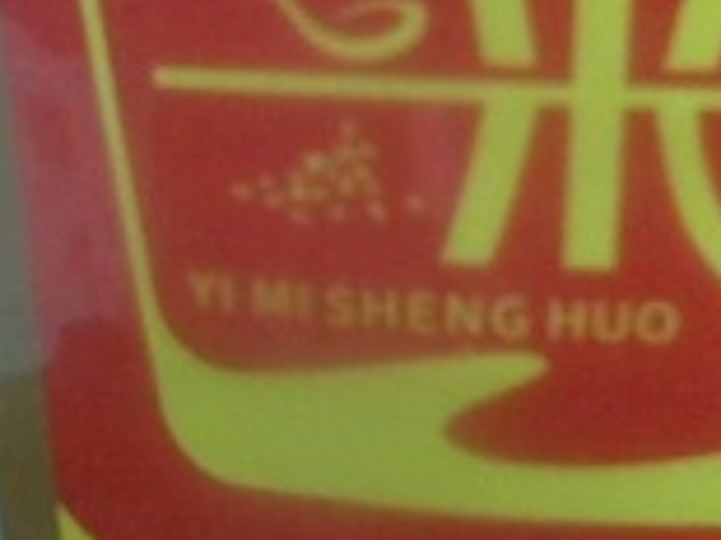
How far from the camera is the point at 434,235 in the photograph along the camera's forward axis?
0.153 feet

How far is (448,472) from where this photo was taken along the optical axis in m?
0.050

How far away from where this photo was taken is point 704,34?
42 mm

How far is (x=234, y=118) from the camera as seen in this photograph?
4.7 centimetres

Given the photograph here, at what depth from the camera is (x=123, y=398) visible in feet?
0.173

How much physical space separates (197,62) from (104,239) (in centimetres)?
1.0

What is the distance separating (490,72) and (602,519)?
23 mm

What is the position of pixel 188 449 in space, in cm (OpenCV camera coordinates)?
(-0.9, 0.9, 5.3)

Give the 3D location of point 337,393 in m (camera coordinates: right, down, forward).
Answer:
(-0.001, 0.006, 0.050)

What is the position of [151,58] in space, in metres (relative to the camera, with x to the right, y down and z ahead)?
(-0.009, -0.010, 0.047)

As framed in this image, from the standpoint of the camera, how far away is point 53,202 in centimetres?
5.0

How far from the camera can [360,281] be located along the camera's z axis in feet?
0.157

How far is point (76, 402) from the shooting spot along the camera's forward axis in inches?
2.11

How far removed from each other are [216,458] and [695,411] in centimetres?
2.4

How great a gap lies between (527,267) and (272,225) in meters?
0.012

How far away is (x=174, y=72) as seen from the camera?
0.047 metres
